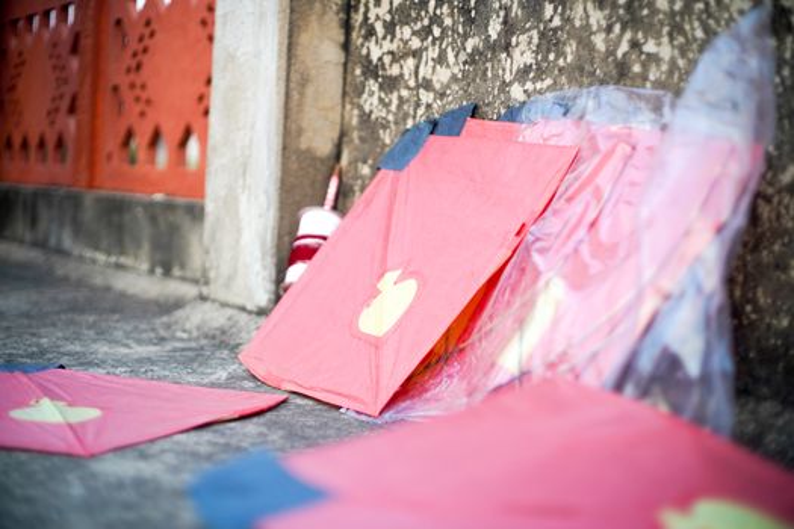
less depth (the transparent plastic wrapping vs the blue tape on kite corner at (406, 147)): the transparent plastic wrapping
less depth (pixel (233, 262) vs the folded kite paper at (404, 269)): the folded kite paper at (404, 269)
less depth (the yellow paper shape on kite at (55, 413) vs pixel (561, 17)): the yellow paper shape on kite at (55, 413)
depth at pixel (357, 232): 1.81 meters
